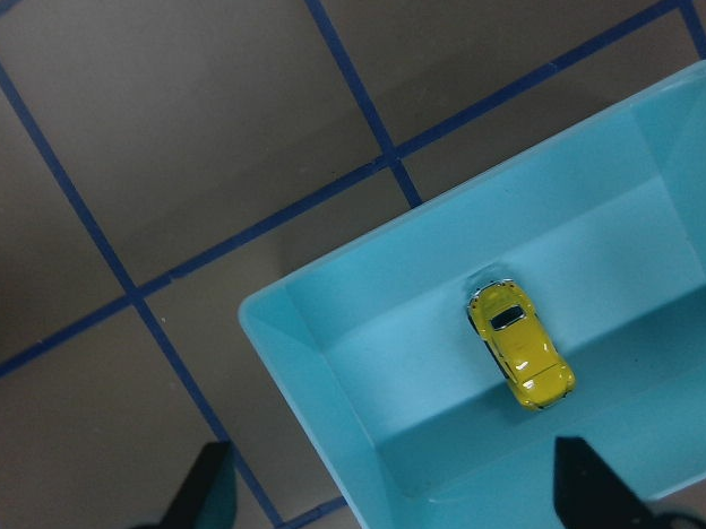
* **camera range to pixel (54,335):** 44.6 cm
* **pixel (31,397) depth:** 45.7 cm
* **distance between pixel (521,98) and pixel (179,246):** 29.3 cm
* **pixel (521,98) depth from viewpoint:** 39.3 cm
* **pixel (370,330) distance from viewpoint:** 42.8 cm
